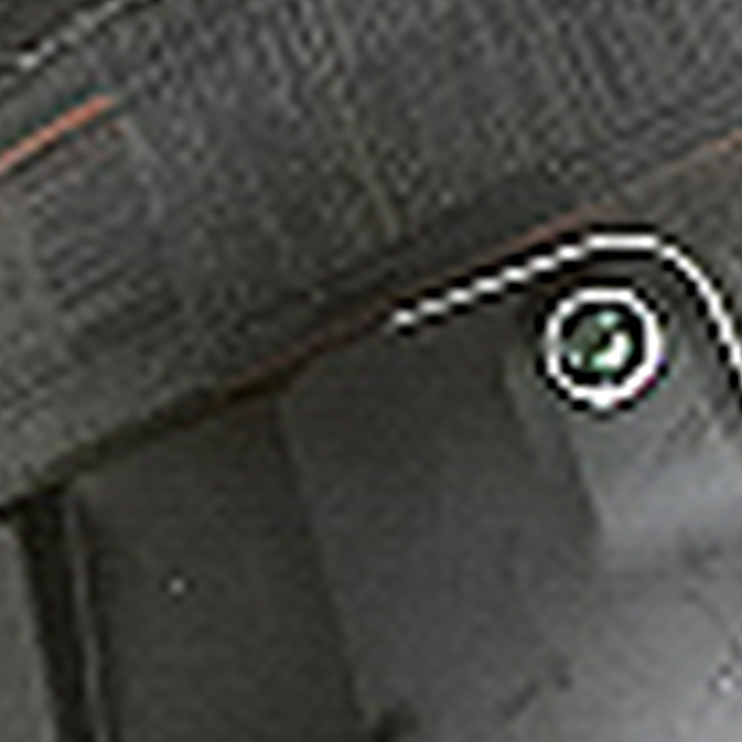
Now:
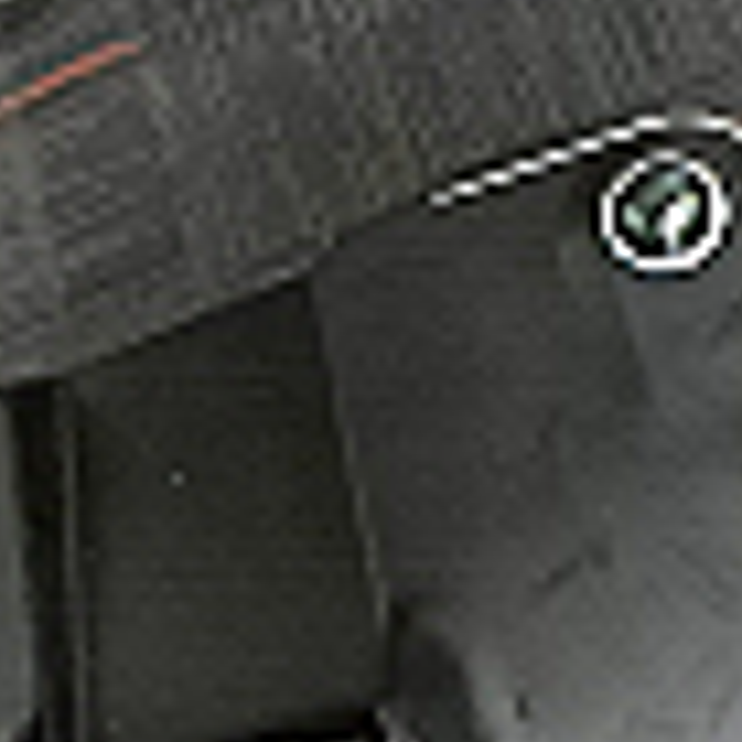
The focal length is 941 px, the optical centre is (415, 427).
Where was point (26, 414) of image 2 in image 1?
[35, 530]
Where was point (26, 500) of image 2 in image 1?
[42, 617]
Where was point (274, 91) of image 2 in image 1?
[248, 142]
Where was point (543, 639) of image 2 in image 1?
out of view
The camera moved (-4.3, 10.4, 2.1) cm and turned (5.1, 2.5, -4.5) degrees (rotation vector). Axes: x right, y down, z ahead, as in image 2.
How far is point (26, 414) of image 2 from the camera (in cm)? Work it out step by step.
Match in image 1: (35, 530)
Lens distortion: small
Without the rotation = (35, 530) rotated by (-5.1, -2.5, 4.5) degrees = (-29, 586)
Shift in y = 586 − 414 = 172 px
Pixels from centre = 586 − 427 = 159 px
Depth = (focal length × move down − pixels from centre × move ahead) ÷ shift = (941 × 10.4 − 159 × 2.1) ÷ 172 = (9786.4 − 333.9) ÷ 172 = 9452.5 ÷ 172 = 55.0 cm
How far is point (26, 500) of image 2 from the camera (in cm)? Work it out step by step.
Match in image 1: (42, 617)
Lens distortion: small
Without the rotation = (42, 617) rotated by (-5.1, -2.5, 4.5) degrees = (-33, 677)
Shift in y = 677 − 500 = 177 px
Pixels from centre = 677 − 427 = 250 px
Depth = (focal length × move down − pixels from centre × move ahead) ÷ shift = (941 × 10.4 − 250 × 2.1) ÷ 177 = (9786.4 − 525) ÷ 177 = 9261.4 ÷ 177 = 52.3 cm
